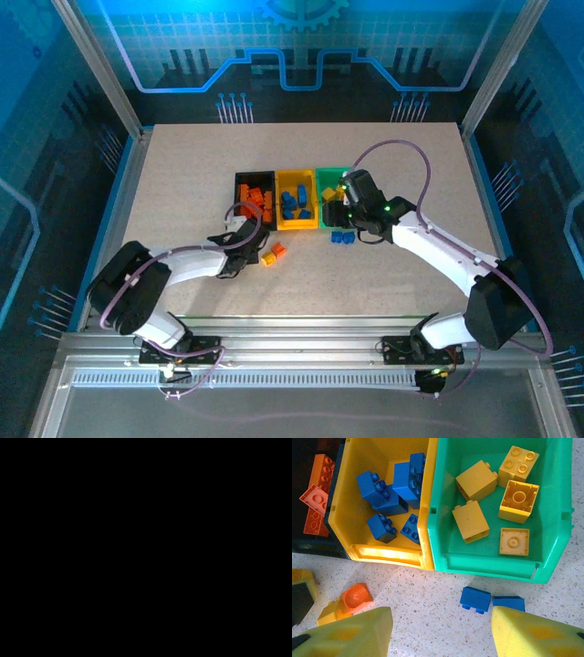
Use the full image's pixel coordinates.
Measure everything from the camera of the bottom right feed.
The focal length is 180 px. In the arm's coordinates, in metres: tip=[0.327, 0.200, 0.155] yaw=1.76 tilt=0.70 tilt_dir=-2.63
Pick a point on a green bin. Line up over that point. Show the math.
Green bin: pixel (552, 552)
Going straight down, the gripper lands at: (466, 599)
Error right in the image: about 0.078 m
Error up in the image: about 0.042 m
Image right, in the arm's axes = (cos(yaw), sin(yaw)) = (cos(1.76), sin(1.76)) = (-0.188, 0.982)
Image up, in the arm's axes = (-sin(yaw), cos(yaw)) = (-0.982, -0.188)
Move = error right * image right + error up * image up = 0.078 * (-0.188, 0.982) + 0.042 * (-0.982, -0.188) = (-0.056, 0.069) m
New position = tip + move = (0.327, 0.200) + (-0.056, 0.069) = (0.271, 0.269) m
Length of the move = sqrt((-0.056)^2 + 0.069^2) = 0.089 m
Lined up before the move (within 0.02 m)? 0.089 >= 0.02, so no
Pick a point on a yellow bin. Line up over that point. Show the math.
Yellow bin: pixel (352, 483)
Going straight down, the gripper lands at: (466, 599)
Error right in the image: about -0.132 m
Error up in the image: about 0.139 m
Image right, in the arm's axes = (cos(yaw), sin(yaw)) = (cos(1.76), sin(1.76)) = (-0.188, 0.982)
Image up, in the arm's axes = (-sin(yaw), cos(yaw)) = (-0.982, -0.188)
Move = error right * image right + error up * image up = -0.132 * (-0.188, 0.982) + 0.139 * (-0.982, -0.188) = (-0.112, -0.156) m
New position = tip + move = (0.327, 0.200) + (-0.112, -0.156) = (0.215, 0.044) m
Length of the move = sqrt((-0.112)^2 + (-0.156)^2) = 0.192 m
Lined up before the move (within 0.02 m)? 0.192 >= 0.02, so no
